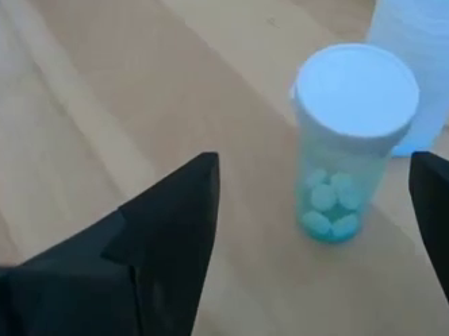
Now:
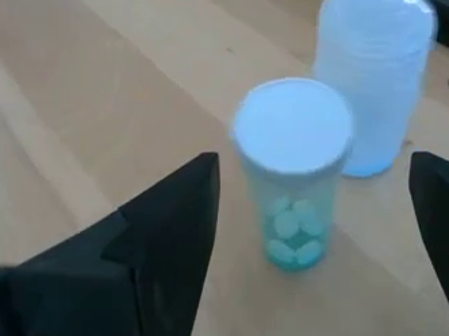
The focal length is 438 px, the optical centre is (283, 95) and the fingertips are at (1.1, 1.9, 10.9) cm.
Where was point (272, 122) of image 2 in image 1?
[335, 85]
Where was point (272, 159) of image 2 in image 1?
[335, 121]
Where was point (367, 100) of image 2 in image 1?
[425, 76]
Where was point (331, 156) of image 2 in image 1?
[394, 126]
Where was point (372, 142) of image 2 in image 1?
[423, 120]
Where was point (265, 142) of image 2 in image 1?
[329, 104]
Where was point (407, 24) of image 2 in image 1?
out of view
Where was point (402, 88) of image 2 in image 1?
out of view
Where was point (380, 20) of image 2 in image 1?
out of view
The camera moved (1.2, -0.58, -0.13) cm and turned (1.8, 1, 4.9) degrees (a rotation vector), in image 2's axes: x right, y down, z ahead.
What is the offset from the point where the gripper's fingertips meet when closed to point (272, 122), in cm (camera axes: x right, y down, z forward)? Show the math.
Match in image 1: (335, 85)
Lens distortion: small
Corrected for the turn = (335, 85) rotated by (-1.8, -1, -4.9) degrees = (327, 95)
Shift in x = 327 - 272 = 55 px
Pixels from centre = 327 - 283 = 44 px
Depth = (focal length * move right - pixels from centre * move ahead) / shift = (438 * 1.2 - 44 * (-0.13)) / 55 = (525.6 - (-5.72)) / 55 = 531.32 / 55 = 9.7 cm
Right of the camera = (x - centre x) * depth / focal length = (272 - 283) * 9.7 / 438 = -0.2 cm
Down from the camera = (y - centre y) * depth / focal length = (122 - 95) * 9.7 / 438 = 0.6 cm
From the fingertips = (right, down, depth) - fingertips = (-0.2, 0.6, 9.7) - (1.1, 1.9, 10.9) = (-1.3, -1.3, -1.2) cm
Between the fingers? maybe
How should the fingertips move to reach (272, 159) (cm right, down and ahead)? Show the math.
Match in image 1: (335, 121)
Lens distortion: small
Corrected for the turn = (335, 121) rotated by (-1.8, -1, -4.9) degrees = (330, 131)
Shift in x = 330 - 272 = 58 px
Pixels from centre = 330 - 283 = 47 px
Depth = (focal length * move right - pixels from centre * move ahead) / shift = (438 * 1.2 - 47 * (-0.13)) / 58 = (525.6 - (-6.11)) / 58 = 531.71 / 58 = 9.2 cm
Right of the camera = (x - centre x) * depth / focal length = (272 - 283) * 9.2 / 438 = -0.2 cm
Down from the camera = (y - centre y) * depth / focal length = (159 - 95) * 9.2 / 438 = 1.3 cm
From the fingertips = (right, down, depth) - fingertips = (-0.2, 1.3, 9.2) - (1.1, 1.9, 10.9) = (-1.3, -0.6, -1.7) cm
Between the fingers? maybe
